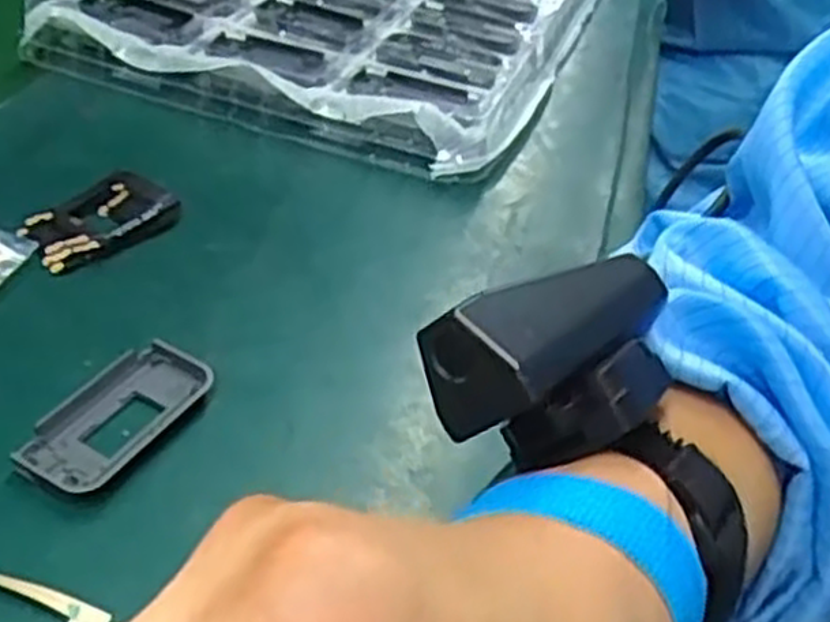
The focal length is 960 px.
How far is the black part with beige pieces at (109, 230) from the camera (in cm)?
46.1
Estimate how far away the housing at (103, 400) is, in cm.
36.1
